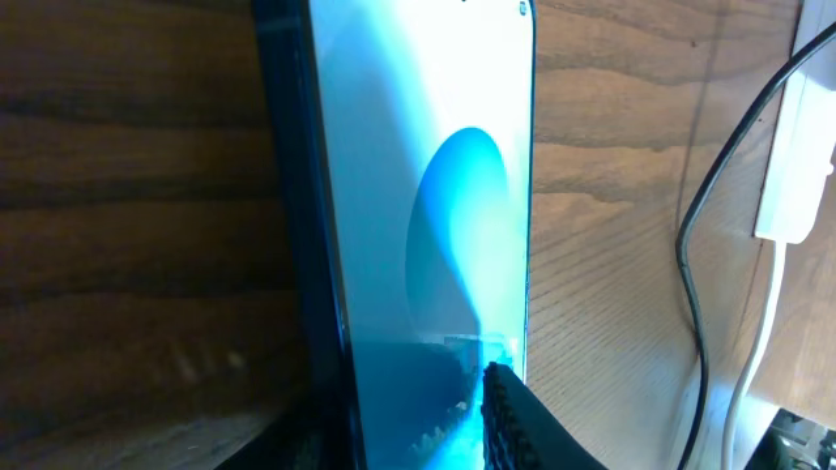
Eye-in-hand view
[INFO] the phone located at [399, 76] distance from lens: 71 mm
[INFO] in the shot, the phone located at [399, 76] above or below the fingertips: above
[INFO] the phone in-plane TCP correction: 3 mm left and 65 mm up
